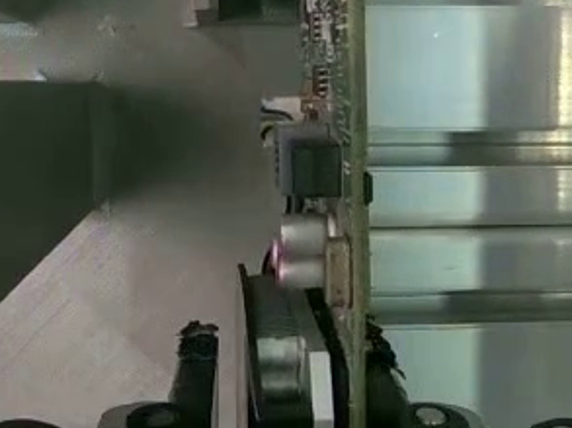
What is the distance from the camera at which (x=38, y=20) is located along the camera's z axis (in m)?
0.173

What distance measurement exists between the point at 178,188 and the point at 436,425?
0.300 ft

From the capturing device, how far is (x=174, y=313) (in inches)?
7.41

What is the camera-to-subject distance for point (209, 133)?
18.1 centimetres

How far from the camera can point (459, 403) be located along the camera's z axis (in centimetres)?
20.2

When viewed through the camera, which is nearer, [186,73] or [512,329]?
[186,73]

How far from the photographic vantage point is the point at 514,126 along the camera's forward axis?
0.629 ft

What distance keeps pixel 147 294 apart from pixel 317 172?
3.27 inches

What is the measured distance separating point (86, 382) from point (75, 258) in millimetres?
30

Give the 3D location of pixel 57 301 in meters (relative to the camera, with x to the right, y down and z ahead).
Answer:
(-0.055, 0.021, 0.185)

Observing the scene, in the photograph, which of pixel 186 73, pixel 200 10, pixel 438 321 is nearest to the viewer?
pixel 200 10

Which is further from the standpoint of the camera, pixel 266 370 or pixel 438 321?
pixel 438 321

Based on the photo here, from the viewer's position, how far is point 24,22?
0.169 metres

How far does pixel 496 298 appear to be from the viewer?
7.84 inches

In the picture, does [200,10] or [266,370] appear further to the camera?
[200,10]

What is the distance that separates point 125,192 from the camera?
0.597 ft

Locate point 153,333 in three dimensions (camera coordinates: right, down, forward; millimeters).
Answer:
(-32, 28, 189)

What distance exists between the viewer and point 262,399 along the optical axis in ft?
0.383

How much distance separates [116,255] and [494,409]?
0.103 metres

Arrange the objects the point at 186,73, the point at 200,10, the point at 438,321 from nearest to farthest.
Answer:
the point at 200,10 < the point at 186,73 < the point at 438,321

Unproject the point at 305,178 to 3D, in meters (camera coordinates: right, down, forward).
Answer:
(0.003, -0.006, 0.119)

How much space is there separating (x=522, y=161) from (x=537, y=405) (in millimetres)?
63
